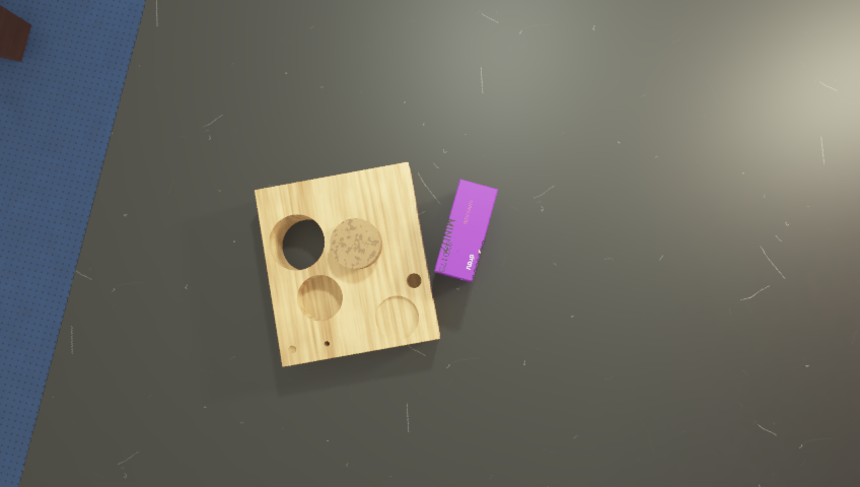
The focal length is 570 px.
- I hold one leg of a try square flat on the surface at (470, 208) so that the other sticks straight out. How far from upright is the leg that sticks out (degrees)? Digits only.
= 0
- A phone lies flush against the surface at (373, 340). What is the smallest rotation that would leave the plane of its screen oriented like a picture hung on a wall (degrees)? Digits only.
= 90
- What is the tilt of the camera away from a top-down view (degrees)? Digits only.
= 4
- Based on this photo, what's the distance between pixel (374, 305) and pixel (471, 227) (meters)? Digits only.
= 0.113
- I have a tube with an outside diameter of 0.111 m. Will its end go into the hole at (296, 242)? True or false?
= false
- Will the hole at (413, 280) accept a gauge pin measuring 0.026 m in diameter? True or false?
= false
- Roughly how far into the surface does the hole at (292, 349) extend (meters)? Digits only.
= 0.003
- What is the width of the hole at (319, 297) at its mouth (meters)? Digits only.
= 0.042
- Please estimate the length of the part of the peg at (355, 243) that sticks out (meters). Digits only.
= 0.018
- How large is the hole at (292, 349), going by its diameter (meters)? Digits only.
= 0.007
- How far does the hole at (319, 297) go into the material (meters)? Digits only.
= 0.020
